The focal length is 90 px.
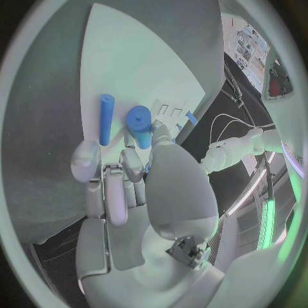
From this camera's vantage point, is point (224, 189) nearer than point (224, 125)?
No

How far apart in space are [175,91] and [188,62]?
0.168 ft

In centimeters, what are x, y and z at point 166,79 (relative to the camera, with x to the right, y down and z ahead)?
(2.4, -9.0, 11.2)

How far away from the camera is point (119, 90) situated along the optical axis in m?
0.08

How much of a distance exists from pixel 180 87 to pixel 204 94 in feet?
0.67

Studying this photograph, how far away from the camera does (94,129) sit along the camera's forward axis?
91 millimetres

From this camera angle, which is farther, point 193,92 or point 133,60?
point 193,92

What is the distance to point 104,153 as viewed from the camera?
132 mm

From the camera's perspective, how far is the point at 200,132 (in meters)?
0.70

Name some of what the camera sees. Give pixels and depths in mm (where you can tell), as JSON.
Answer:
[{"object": "thin blue rod", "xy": [105, 119], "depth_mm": 78}, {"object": "short blue cylinder", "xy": [138, 124]}]

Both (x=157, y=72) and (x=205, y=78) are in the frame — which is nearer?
(x=157, y=72)

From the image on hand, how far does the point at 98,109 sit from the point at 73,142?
4.7cm

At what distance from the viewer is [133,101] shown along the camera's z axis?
0.344 ft

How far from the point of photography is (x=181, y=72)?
4.59 inches

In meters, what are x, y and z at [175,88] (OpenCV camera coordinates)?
(0.047, -0.098, 0.139)

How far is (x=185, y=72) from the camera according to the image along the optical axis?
12.2cm

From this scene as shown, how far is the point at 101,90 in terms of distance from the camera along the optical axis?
0.07 m

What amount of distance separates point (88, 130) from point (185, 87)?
18.7cm
